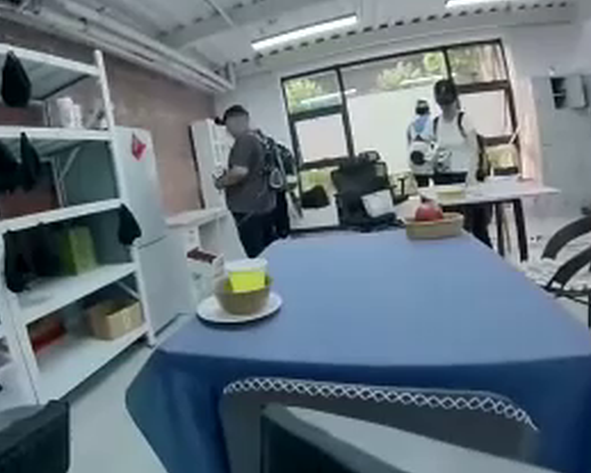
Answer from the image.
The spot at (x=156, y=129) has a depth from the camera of 358 centimeters.
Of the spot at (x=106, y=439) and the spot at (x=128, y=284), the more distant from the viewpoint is the spot at (x=128, y=284).
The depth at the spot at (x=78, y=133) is 155 centimeters.
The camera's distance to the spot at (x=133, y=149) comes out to 212 centimeters.
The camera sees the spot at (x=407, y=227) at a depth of 108 centimeters.
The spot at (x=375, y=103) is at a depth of 549 centimeters.
